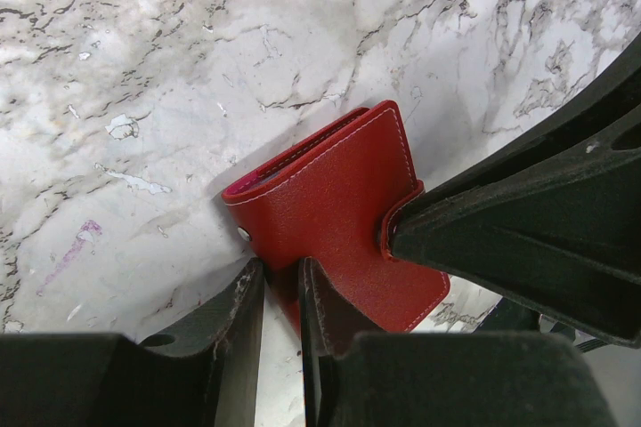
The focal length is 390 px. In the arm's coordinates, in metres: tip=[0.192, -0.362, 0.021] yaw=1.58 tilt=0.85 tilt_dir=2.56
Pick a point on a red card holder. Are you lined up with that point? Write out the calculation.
Red card holder: pixel (316, 204)
Spot straight below the gripper: (284, 267)
Offset right in the image: about 0.008 m
Offset up in the image: about 0.025 m
Image right, in the arm's axes = (cos(yaw), sin(yaw)) = (cos(1.58), sin(1.58)) = (-0.009, 1.000)
Image up, in the arm's axes = (-sin(yaw), cos(yaw)) = (-1.000, -0.009)
Move = offset right * image right + offset up * image up = 0.008 * (-0.009, 1.000) + 0.025 * (-1.000, -0.009) = (-0.025, 0.008) m
Target = tip + move = (0.192, -0.362) + (-0.025, 0.008) = (0.167, -0.354) m
Distance to move = sqrt((-0.025)^2 + 0.008^2) = 0.026 m
Lined up (within 0.02 m)? 0.026 >= 0.02, so no
